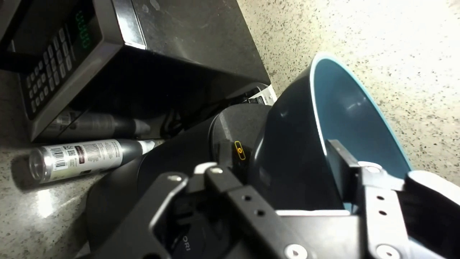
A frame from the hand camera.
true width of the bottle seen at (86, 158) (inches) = 1.9
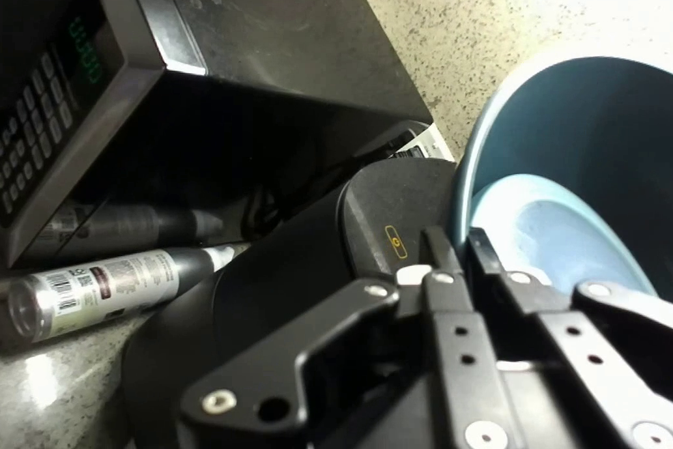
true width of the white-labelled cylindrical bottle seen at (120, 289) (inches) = 2.0
